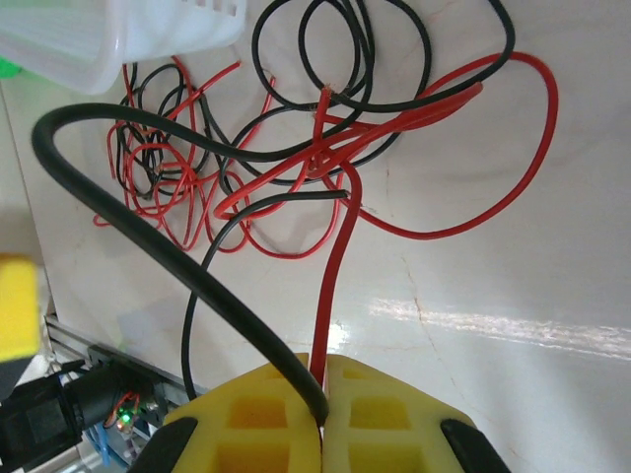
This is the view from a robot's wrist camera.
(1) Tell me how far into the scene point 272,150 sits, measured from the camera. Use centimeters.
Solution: About 25.9cm.
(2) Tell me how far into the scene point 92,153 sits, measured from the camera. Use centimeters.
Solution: About 44.1cm.
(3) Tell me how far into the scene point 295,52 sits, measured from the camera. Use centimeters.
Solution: About 23.2cm.
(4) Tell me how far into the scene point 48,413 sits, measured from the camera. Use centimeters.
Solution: About 41.7cm.
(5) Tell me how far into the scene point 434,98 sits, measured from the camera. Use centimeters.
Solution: About 17.9cm.
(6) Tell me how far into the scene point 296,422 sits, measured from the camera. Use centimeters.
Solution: About 6.3cm.
